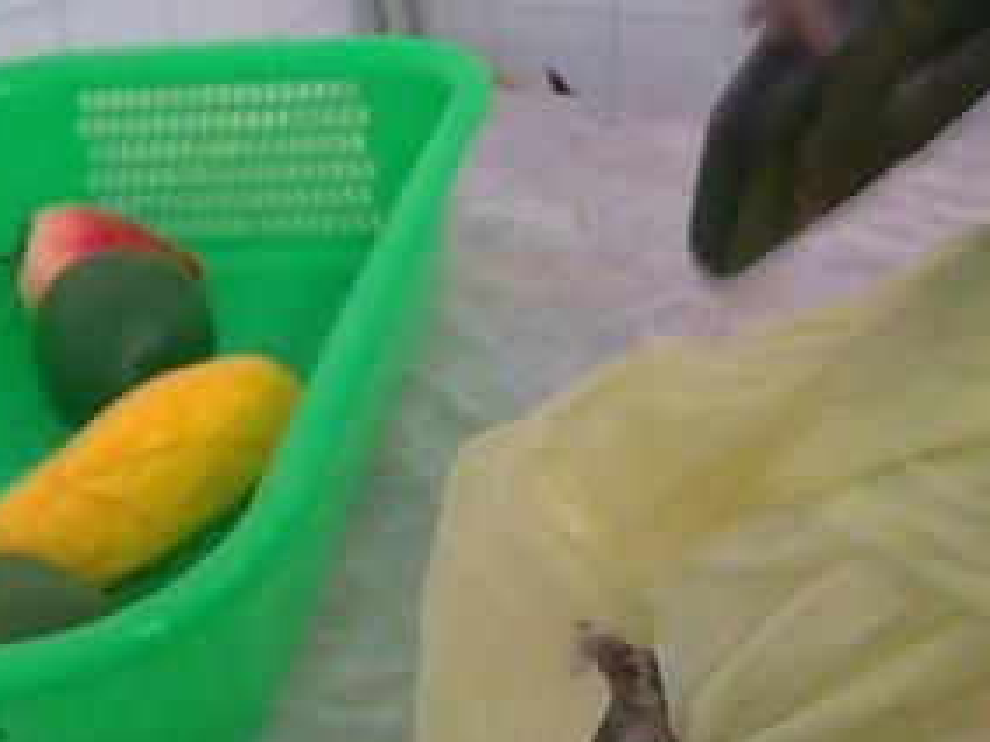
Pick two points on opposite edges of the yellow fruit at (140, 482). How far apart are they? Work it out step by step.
Actual size: about 5.0 cm
Endpoints: (92, 417), (184, 541)
Apparent size = sqrt((184 - 92)^2 + (541 - 417)^2) = 154 px
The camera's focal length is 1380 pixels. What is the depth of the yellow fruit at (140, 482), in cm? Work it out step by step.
Depth = focal length * actual size / apparent size = 1380 * 5.0 / 154 = 44.8 cm
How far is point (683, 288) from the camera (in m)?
0.593
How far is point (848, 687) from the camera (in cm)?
8.5
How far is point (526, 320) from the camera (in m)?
0.579
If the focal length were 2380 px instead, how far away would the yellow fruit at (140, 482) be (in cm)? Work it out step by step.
Depth = focal length * actual size / apparent size = 2380 * 5.0 / 154 = 77.3 cm
